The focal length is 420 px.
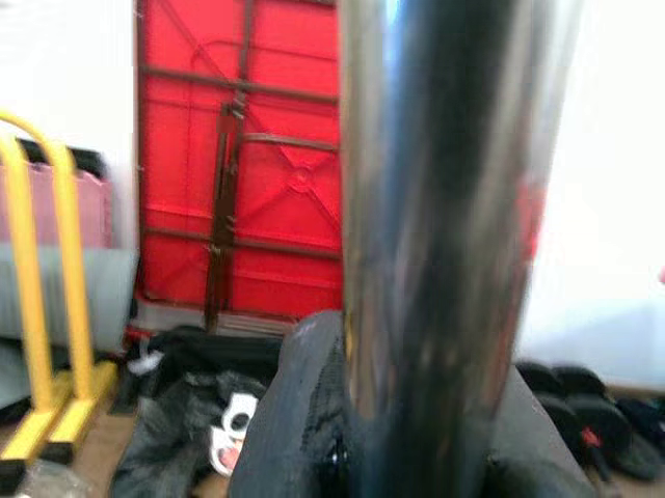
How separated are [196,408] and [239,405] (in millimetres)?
90

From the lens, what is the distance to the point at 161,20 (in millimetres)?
988

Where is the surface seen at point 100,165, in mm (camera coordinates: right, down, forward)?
(-629, -212, 1139)

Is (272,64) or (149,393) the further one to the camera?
(272,64)

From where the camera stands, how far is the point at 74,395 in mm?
1074

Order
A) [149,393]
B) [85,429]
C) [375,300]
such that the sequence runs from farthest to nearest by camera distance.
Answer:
[85,429]
[149,393]
[375,300]

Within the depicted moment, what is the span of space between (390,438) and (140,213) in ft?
3.937

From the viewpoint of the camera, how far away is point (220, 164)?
3.449 ft

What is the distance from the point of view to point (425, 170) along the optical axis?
0.151 ft

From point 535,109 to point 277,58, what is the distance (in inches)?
42.29

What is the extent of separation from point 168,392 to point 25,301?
1.239ft

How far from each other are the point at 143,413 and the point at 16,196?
0.503 meters

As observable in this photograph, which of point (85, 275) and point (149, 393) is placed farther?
point (85, 275)

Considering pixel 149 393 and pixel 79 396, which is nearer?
pixel 149 393

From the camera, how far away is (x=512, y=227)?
49 millimetres

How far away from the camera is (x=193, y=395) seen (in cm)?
90.7

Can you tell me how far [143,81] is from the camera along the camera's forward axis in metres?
1.028

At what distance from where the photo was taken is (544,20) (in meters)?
0.045

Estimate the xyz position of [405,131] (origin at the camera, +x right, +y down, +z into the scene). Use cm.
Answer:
(0.8, -1.2, 4.5)

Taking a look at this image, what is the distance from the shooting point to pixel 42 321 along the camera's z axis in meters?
0.935

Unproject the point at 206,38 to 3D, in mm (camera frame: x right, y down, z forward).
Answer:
(-301, -488, 1002)

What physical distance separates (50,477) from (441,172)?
115.7cm

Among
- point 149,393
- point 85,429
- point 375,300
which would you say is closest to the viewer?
point 375,300
